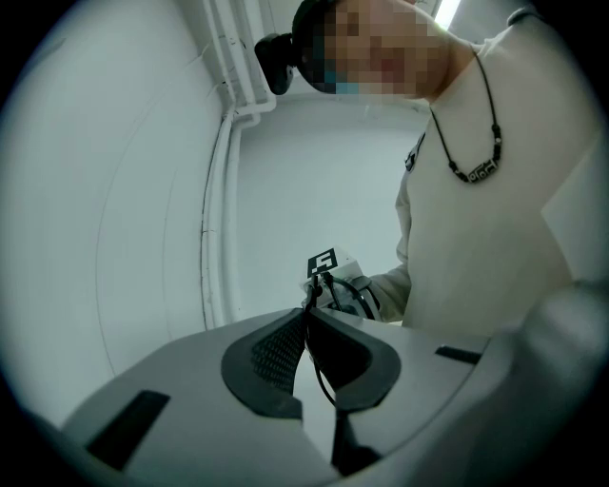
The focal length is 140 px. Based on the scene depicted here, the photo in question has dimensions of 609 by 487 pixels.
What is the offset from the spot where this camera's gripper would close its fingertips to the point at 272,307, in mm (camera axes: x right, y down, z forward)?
(-212, 362, 710)

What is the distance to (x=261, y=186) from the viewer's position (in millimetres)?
975

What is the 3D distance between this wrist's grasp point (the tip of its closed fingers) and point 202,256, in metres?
0.808

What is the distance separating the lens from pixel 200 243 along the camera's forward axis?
690 mm

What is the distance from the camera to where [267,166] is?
3.294ft

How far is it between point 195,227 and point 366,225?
102.4 cm

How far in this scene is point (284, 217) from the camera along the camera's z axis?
92.8cm

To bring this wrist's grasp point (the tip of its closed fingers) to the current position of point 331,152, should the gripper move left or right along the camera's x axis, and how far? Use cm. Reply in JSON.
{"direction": "right", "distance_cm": 19.2}

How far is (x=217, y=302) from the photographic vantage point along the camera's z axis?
0.636m

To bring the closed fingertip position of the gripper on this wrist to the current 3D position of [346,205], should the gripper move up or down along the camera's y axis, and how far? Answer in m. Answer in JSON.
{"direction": "up", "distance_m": 0.283}

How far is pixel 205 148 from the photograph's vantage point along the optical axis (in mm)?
763

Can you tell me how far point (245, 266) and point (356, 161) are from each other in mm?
1098

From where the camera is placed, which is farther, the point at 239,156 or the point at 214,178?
the point at 239,156

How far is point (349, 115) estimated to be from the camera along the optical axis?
3.496ft

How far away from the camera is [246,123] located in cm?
104.5

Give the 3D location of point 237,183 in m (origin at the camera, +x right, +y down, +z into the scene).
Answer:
(-0.521, -0.437, 0.990)

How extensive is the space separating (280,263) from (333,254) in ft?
2.287

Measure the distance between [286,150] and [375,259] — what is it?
3.392 feet

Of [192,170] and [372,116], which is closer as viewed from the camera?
[192,170]

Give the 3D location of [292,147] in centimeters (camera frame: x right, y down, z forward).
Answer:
(-10.5, -73.9, 102.7)

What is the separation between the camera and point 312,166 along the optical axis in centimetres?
98.6

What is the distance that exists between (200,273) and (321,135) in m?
1.312

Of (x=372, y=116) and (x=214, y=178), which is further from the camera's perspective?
(x=372, y=116)

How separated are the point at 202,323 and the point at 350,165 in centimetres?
136.6

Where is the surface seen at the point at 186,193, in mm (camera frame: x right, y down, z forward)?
(-630, -248, 612)
